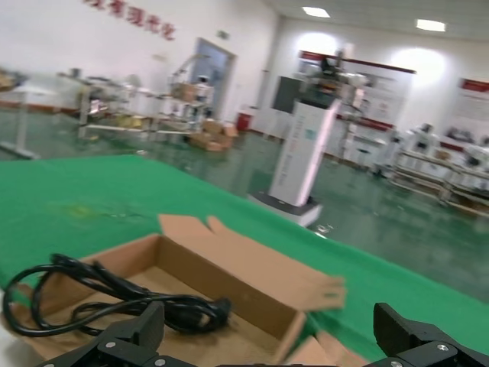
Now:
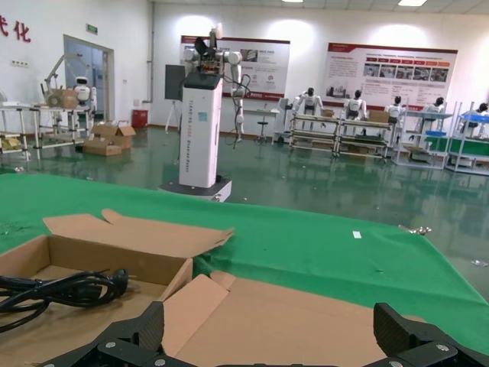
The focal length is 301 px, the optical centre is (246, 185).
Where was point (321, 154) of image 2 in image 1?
[423, 198]
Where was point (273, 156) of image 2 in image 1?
[367, 188]
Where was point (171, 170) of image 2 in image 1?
[260, 178]
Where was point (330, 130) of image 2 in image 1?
[441, 175]
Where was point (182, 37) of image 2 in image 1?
[302, 52]
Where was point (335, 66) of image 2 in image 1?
[465, 105]
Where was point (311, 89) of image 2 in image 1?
[428, 126]
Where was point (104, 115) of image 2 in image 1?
[212, 112]
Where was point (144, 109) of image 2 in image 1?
[249, 114]
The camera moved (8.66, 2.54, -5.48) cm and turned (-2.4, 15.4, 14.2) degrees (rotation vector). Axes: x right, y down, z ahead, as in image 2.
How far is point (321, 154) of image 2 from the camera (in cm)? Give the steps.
In image 1: (423, 198)
Lens distortion: small
With the camera's turn undone = (423, 198) rotated by (2.4, -15.4, -14.2) degrees = (324, 155)
Parallax in x = 324 - 321 = 3 px, too small to triangulate
Depth by eye: about 590.5 cm
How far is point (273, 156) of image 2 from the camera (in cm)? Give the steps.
In image 1: (367, 188)
Lens distortion: small
With the camera's turn undone = (367, 188) rotated by (2.4, -15.4, -14.2) degrees = (277, 157)
Parallax in x = 277 - 273 = 4 px, too small to triangulate
Depth by eye: about 542.1 cm
